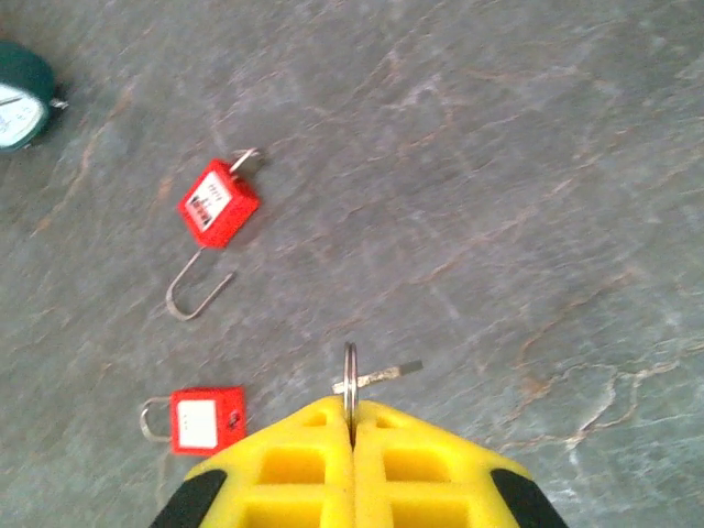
From where the picture was taken, pixel (496, 255) is about 8.3 inches away.
Of pixel (286, 471) and pixel (267, 328), the more distant from the viewpoint is pixel (267, 328).
Relative to the camera, pixel (516, 169) sits at a depth of 8.3 inches.
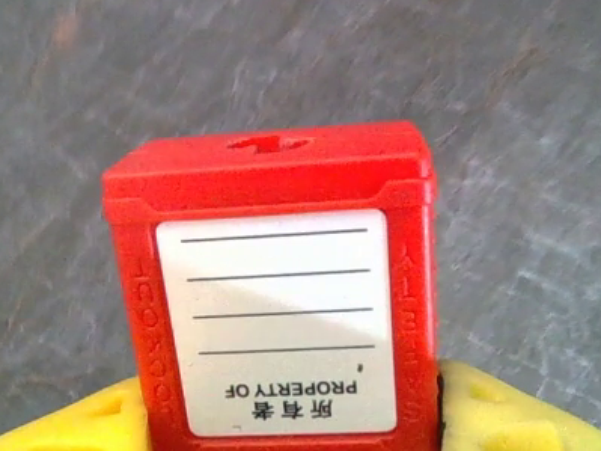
From where the picture was taken, pixel (21, 104) is about 9.4 inches away.
Of pixel (110, 156) and pixel (286, 150), the more distant from the viewpoint is pixel (110, 156).
Relative to the camera, pixel (292, 296) sits at a depth of 2.8 inches.
